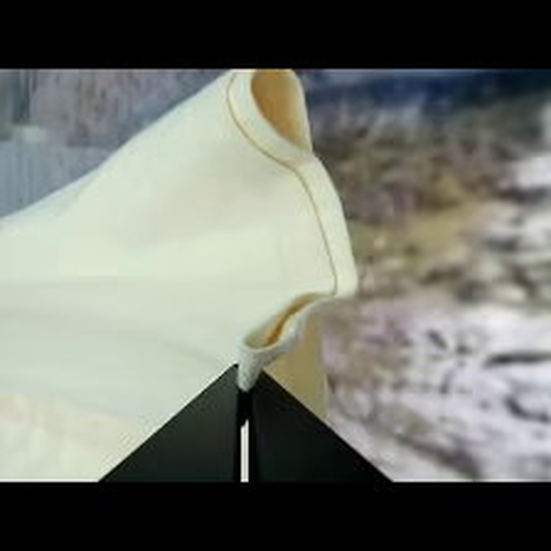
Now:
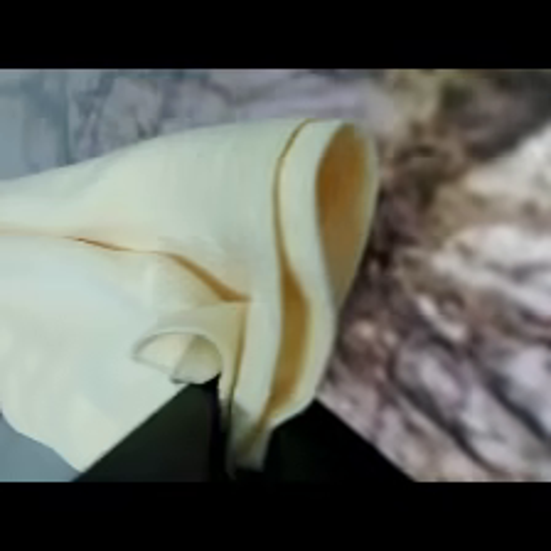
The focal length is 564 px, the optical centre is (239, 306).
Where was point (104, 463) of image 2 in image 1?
on the gripper
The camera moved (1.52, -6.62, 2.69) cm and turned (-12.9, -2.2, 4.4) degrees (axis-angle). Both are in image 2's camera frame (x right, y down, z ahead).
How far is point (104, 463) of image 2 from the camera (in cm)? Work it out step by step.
Same point in image 1: it moves with the camera, so can't triangulate
Depth: about 12.8 cm
